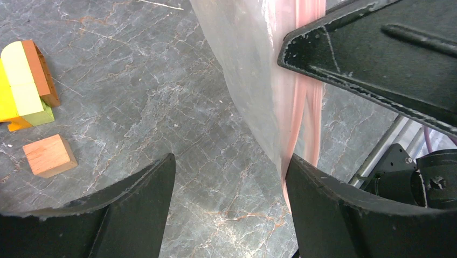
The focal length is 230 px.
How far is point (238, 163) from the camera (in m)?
0.308
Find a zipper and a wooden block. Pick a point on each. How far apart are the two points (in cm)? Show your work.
Zipper: pixel (307, 92), depth: about 10.6 cm
Wooden block: pixel (48, 155), depth: about 21.4 cm
Gap across the image: about 20.9 cm
Depth gap = 21.4 - 10.6 = 10.8 cm
Straight-line distance = sqrt(gap across the image^2 + depth gap^2) = sqrt(20.9^2 + 10.8^2) = 23.5 cm
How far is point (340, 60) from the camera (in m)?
0.086
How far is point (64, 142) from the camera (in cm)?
23.0
